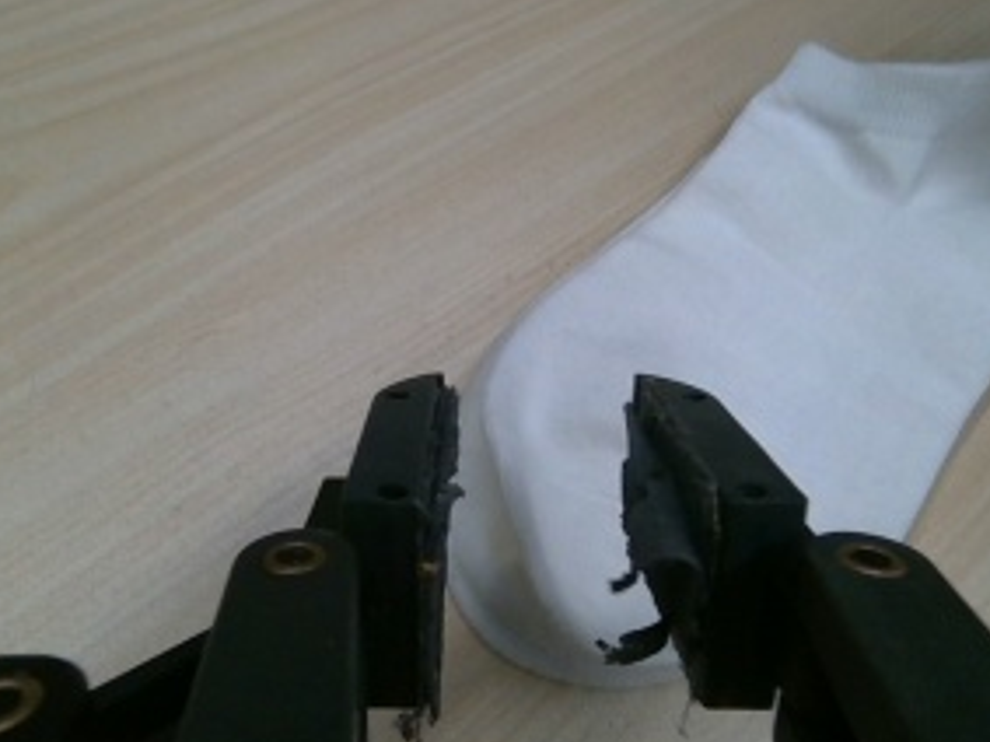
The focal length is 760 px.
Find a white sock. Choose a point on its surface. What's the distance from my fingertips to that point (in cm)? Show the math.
Where the fingertips would meet: at (540, 453), depth ≈ 11.4 cm
White sock: at (827, 288), depth ≈ 17.8 cm
Forward = object depth - fingertip depth = 17.8 - 11.4 = 6.4 cm
Right of the fingertips ≈ 7.3 cm
Down from the fingertips ≈ -3.4 cm
Total distance = √(forward² + right² + down²) = √(6.4² + 7.3² + (-3.4)²) = 10.3 cm
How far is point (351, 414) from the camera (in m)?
0.152
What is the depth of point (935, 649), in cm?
5.9
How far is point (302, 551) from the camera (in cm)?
6.9
